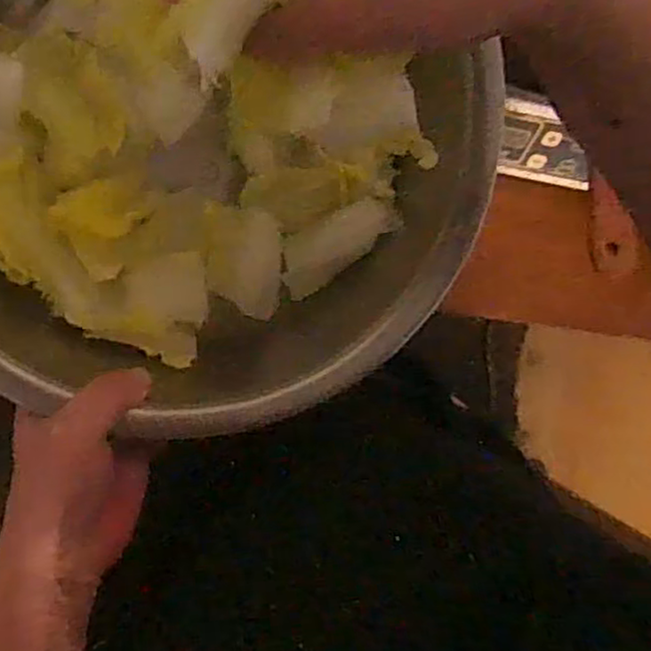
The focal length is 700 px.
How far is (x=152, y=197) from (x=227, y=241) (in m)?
0.053

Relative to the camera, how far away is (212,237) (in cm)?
41.9

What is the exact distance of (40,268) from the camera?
15.28 inches

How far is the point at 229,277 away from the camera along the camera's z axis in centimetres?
42.6

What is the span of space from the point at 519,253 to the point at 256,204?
0.495 metres

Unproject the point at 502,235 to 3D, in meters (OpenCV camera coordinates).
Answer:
(0.203, -0.113, 0.857)

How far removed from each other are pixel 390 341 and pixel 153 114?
0.191 m

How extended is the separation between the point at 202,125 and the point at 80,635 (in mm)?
289

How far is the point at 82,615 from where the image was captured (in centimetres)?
36.2

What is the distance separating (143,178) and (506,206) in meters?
0.543

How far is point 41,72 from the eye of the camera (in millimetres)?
372

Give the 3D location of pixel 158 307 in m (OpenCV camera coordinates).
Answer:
(-0.102, -0.012, 0.412)

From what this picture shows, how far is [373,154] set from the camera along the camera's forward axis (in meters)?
0.420

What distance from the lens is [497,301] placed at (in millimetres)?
884

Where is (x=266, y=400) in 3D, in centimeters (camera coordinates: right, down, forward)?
(-3.4, 3.9, 38.6)

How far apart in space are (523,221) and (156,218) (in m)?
0.526

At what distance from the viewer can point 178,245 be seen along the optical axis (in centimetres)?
41.3

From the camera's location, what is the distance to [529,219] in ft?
2.686
